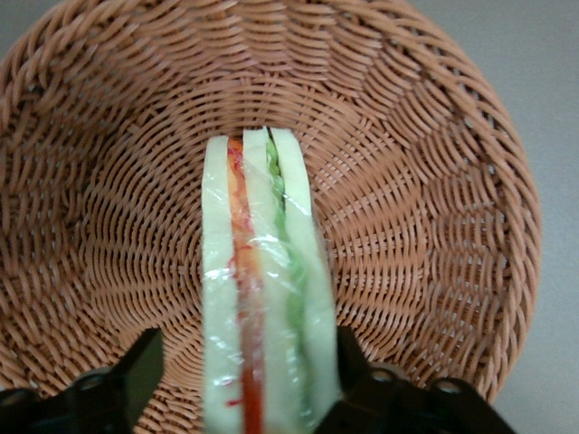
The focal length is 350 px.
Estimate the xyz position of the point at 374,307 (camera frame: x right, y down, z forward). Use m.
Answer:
(0.051, 0.053, 0.214)

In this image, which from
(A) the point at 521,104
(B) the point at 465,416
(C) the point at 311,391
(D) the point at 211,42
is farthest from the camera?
(A) the point at 521,104

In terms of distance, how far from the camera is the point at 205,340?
14.0cm

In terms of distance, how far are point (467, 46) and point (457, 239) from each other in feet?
0.348

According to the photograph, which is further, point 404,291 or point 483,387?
point 404,291

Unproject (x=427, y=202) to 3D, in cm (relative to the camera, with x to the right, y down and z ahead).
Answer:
(7.7, -1.1, 19.8)

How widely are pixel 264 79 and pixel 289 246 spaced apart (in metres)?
0.099

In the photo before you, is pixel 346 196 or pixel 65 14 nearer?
pixel 65 14

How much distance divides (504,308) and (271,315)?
0.115 meters

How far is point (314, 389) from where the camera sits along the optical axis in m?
0.137

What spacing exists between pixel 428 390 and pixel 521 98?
0.174 meters

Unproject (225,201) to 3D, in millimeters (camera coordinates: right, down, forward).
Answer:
(-28, -9, 150)

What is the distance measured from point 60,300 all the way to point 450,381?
0.719 feet

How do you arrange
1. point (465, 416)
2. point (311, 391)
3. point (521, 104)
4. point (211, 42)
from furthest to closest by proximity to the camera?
point (521, 104)
point (211, 42)
point (311, 391)
point (465, 416)

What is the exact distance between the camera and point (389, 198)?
200mm

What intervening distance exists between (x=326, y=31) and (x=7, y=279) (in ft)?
0.692

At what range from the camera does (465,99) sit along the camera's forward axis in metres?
0.148

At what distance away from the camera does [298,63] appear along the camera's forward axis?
18.1 cm

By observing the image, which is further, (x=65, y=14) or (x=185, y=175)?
(x=185, y=175)

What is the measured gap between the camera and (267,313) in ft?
0.448

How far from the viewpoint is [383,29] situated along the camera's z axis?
0.147 meters

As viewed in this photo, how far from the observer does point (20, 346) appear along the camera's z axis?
195 millimetres

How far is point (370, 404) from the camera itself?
0.310ft
